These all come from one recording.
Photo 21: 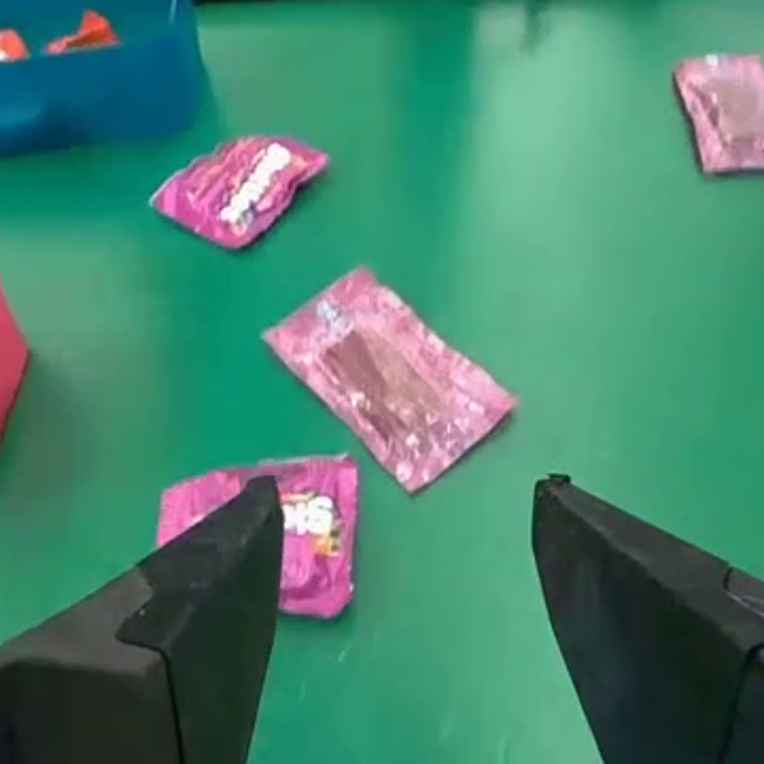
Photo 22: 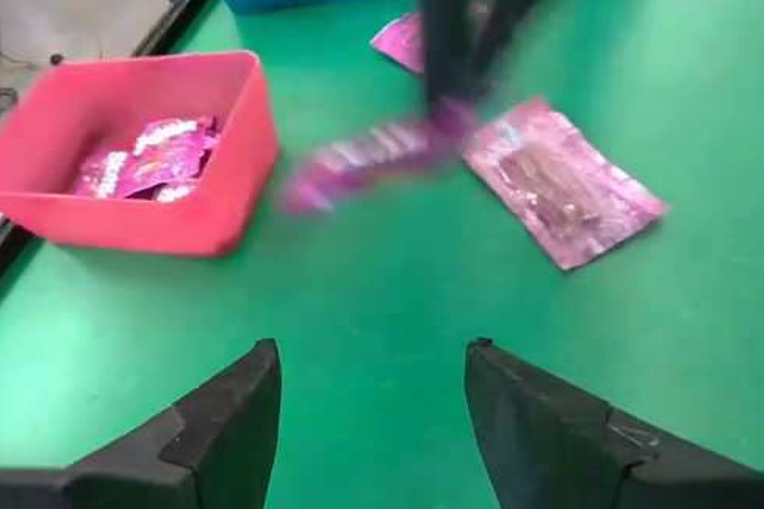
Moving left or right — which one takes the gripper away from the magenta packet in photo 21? Right.
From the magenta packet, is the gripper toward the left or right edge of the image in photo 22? Left.
